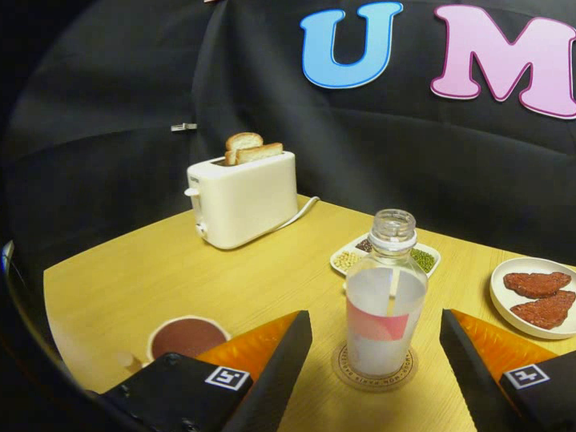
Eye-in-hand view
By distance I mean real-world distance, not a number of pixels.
the spot at pixel (323, 43) ↔ the spot at pixel (250, 162) distance: 476 mm.
the spot at pixel (404, 379) depth (from camera): 184 mm.
the spot at pixel (300, 37) camera distance: 637 mm.
